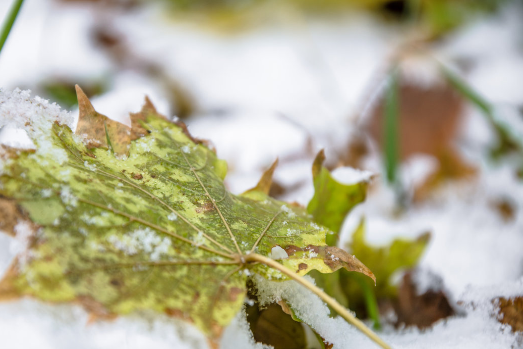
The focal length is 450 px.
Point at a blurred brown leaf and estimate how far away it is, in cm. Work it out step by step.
Location: (426, 132)
Opposite edges: (401, 83), (452, 179)
Size in pixels = √((452 − 401)² + (179 − 83)²) = 109 px
Real size ≈ 6.0 cm
Distance from the camera = focal length × real size ÷ size in pixels = 450 × 6.0 ÷ 109 = 24.8 cm
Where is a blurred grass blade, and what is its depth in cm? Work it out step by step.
Location: (392, 129)
Opposite edges: (390, 183), (393, 69)
Size in pixels = √((393 − 390)² + (183 − 69)²) = 114 px
Real size ≈ 5.0 cm
Distance from the camera = focal length × real size ÷ size in pixels = 450 × 5.0 ÷ 114 = 19.7 cm
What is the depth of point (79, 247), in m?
0.074
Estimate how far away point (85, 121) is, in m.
0.095
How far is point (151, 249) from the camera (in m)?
0.080
